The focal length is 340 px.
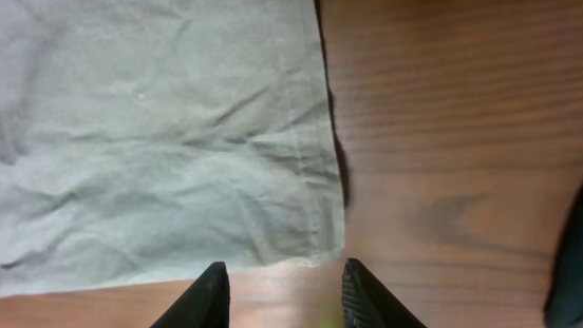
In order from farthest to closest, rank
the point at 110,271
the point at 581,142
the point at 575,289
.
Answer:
the point at 110,271 → the point at 575,289 → the point at 581,142

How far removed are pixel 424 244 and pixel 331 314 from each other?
92 millimetres

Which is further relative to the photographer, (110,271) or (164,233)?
(110,271)

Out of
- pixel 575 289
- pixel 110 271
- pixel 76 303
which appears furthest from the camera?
pixel 76 303

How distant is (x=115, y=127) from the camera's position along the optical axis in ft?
0.60

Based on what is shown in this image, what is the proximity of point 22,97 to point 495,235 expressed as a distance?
0.896ft

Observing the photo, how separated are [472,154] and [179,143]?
153 millimetres

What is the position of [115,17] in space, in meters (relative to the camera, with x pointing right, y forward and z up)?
(-0.079, 0.151, 0.066)

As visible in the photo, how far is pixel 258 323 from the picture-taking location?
26.6cm

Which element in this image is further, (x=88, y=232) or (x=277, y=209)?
(x=88, y=232)

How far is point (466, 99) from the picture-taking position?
6.26 inches

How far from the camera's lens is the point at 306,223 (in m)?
0.21

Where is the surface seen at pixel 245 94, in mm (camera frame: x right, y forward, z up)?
(-22, 166, 34)

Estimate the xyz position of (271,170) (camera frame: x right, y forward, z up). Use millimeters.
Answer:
(-11, 189, -3)

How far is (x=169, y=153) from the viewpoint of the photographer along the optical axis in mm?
188

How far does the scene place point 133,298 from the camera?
0.26 m

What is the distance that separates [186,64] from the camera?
160 millimetres

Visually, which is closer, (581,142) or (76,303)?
(581,142)

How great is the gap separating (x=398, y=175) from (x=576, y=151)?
0.08 metres

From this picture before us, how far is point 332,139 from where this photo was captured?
176mm

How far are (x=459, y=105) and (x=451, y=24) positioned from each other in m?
0.04

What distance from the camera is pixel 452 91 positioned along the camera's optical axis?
0.517 feet

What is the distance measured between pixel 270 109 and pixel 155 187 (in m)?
0.09
